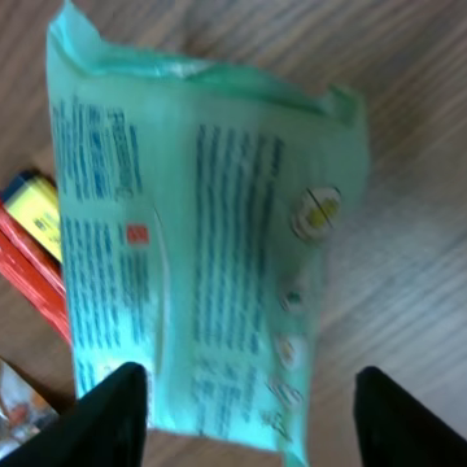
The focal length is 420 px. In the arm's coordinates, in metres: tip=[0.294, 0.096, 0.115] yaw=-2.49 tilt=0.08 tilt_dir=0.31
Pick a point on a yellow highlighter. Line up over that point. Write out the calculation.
Yellow highlighter: pixel (29, 195)
Where the gripper would land: (257, 346)
Error right in the image ≈ -0.118 m
Error up in the image ≈ 0.005 m
Image right, in the arm's axes = (cos(yaw), sin(yaw)) = (cos(-2.49), sin(-2.49)) = (-0.795, -0.606)
Image up, in the arm's axes = (-sin(yaw), cos(yaw)) = (0.606, -0.795)
Move = error right * image right + error up * image up = -0.118 * (-0.795, -0.606) + 0.005 * (0.606, -0.795) = (0.097, 0.068) m
Goal = tip + move = (0.294, 0.096) + (0.097, 0.068) = (0.391, 0.164) m
Distance to move = sqrt(0.097^2 + 0.068^2) = 0.118 m
Lined up already (within 0.02 m)? 0.118 >= 0.02, so no
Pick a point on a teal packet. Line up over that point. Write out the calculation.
Teal packet: pixel (213, 161)
Where the gripper would land: (257, 346)
Error right in the image ≈ -0.009 m
Error up in the image ≈ 0.048 m
Image right, in the arm's axes = (cos(yaw), sin(yaw)) = (cos(-2.49), sin(-2.49)) = (-0.795, -0.606)
Image up, in the arm's axes = (-sin(yaw), cos(yaw)) = (0.606, -0.795)
Move = error right * image right + error up * image up = -0.009 * (-0.795, -0.606) + 0.048 * (0.606, -0.795) = (0.036, -0.033) m
Goal = tip + move = (0.294, 0.096) + (0.036, -0.033) = (0.330, 0.063) m
Distance to move = sqrt(0.036^2 + (-0.033)^2) = 0.049 m
Lined up already (within 0.02 m)? 0.049 >= 0.02, so no
